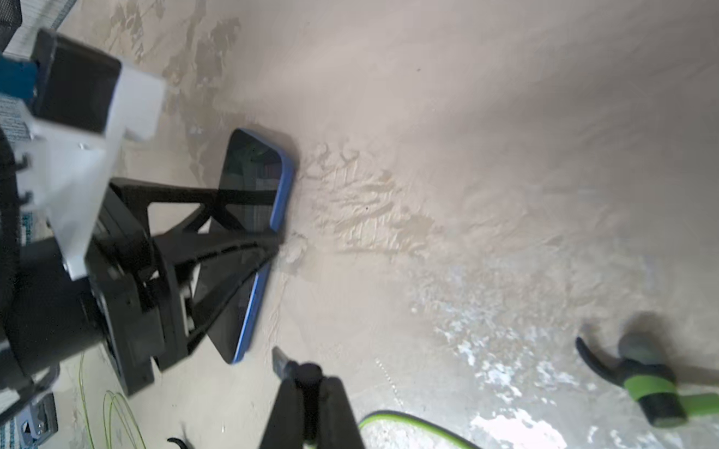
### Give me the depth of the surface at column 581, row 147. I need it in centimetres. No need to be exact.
15 centimetres

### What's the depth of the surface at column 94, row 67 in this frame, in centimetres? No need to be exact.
13 centimetres

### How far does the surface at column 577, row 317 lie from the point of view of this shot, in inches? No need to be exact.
6 inches

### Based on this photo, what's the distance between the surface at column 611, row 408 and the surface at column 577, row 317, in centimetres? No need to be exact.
3 centimetres

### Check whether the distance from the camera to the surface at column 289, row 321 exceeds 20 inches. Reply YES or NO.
NO

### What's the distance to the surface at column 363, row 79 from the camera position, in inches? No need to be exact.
8 inches

